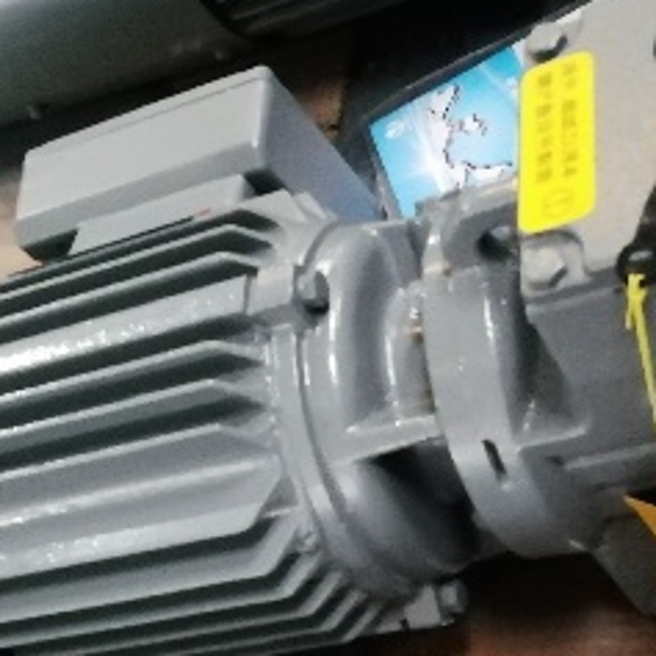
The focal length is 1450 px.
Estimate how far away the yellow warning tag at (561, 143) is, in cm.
50.3
